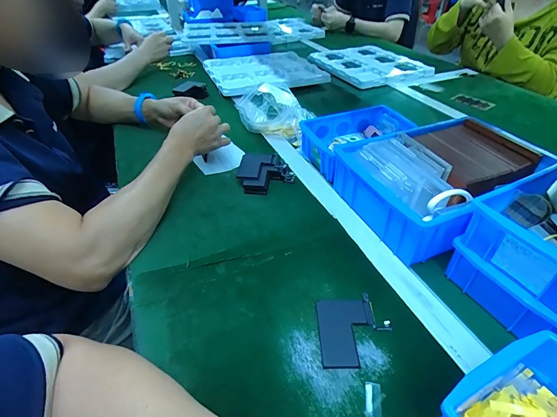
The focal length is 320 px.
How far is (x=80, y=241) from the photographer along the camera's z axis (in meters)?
0.374

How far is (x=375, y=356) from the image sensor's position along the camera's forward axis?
1.081 feet

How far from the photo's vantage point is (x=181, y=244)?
0.446 meters

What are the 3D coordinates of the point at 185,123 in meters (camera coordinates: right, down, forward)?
(-0.156, -0.144, 0.538)

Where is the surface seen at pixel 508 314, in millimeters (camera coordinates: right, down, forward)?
(248, 114, 344)

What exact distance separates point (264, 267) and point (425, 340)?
0.662 ft

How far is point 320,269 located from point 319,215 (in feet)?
0.336

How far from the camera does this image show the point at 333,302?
1.242 ft

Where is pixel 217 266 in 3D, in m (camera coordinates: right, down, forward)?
(-0.080, 0.076, 0.418)

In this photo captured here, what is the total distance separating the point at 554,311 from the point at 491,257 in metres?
0.068

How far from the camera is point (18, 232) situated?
1.130 ft

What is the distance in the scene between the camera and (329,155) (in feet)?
1.776

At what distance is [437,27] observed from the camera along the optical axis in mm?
1167

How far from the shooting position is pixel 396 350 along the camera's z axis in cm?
33.5

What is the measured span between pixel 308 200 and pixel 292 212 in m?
0.043

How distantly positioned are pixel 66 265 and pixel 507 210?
0.510 m

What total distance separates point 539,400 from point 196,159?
56.0 cm

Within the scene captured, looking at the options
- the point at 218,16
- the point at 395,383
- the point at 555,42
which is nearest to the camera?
the point at 395,383

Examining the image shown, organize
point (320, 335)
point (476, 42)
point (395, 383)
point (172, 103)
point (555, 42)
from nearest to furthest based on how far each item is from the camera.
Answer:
point (395, 383), point (320, 335), point (172, 103), point (555, 42), point (476, 42)

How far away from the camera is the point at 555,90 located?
102.7 centimetres

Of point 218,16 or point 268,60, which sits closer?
point 268,60

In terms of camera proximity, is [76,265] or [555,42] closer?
[76,265]

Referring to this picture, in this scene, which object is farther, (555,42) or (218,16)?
(218,16)
